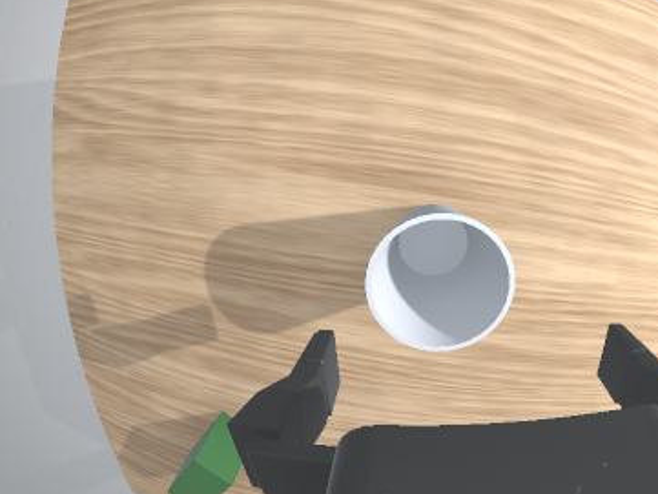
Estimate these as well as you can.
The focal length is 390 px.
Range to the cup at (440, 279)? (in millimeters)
264
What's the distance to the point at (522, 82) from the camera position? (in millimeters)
222
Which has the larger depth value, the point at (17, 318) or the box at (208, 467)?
point at (17, 318)
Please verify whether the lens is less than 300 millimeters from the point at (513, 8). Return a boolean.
True
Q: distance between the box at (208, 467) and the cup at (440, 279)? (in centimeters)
25.9
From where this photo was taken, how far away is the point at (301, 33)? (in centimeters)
24.4
